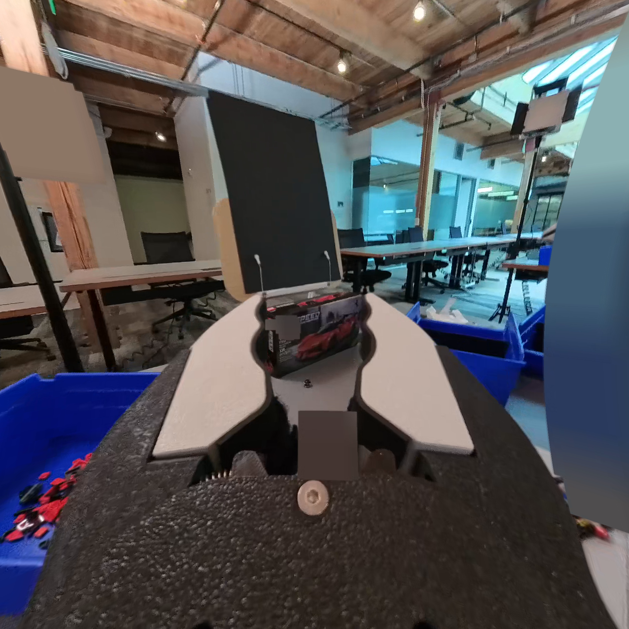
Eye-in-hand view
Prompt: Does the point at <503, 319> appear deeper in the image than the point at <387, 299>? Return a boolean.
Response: false

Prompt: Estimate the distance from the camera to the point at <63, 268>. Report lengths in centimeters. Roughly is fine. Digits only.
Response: 460

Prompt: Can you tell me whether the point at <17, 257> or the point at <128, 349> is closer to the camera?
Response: point at <128, 349>

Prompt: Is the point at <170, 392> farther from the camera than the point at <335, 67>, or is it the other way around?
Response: point at <335, 67>

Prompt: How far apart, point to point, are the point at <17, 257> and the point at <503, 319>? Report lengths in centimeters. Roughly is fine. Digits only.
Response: 711

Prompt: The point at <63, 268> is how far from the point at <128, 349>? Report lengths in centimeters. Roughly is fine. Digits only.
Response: 369

